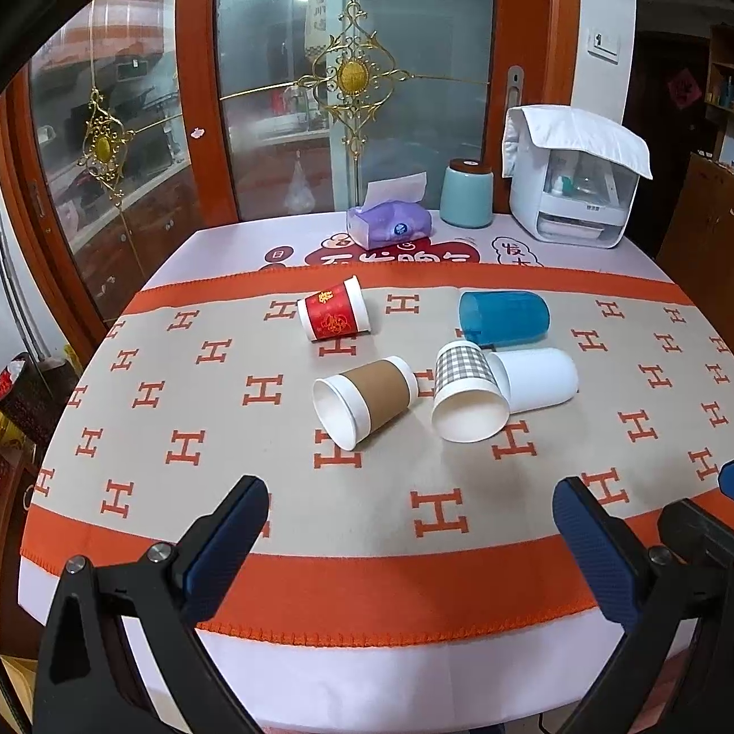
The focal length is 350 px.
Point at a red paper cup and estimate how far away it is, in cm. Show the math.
Pixel: (333, 317)
Endpoints: (301, 322), (364, 303)
Span in pixels = sqrt((364 - 301)^2 + (322 - 303)^2) = 66 px
Real span: about 7.8 cm
Depth = focal length * real span / span in pixels = 350 * 7.8 / 66 = 41.4 cm
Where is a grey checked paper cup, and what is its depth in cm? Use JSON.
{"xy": [466, 393], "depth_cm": 29.8}
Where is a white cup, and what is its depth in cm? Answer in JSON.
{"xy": [537, 378], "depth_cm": 33.0}
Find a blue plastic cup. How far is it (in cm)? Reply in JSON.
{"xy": [503, 317], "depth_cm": 39.1}
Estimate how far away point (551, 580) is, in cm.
24.4
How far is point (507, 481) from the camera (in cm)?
30.9
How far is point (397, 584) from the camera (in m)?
0.246
